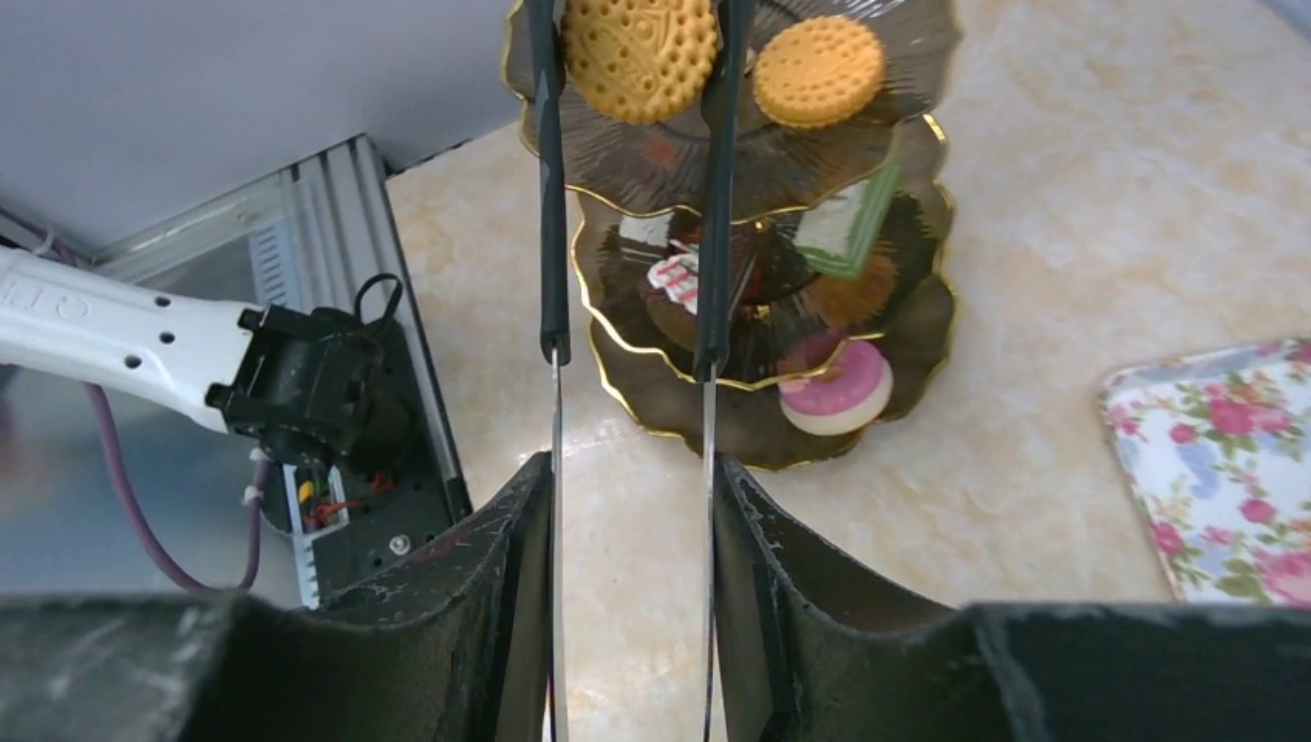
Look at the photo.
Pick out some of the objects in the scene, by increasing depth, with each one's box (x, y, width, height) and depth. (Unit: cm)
- green square pastry: [793, 161, 107, 119], 32.2 cm
- red and white candy: [646, 254, 53, 61], 33.4 cm
- pink round cake: [779, 342, 113, 94], 39.4 cm
- white floral tray: [1102, 337, 209, 269], 39.7 cm

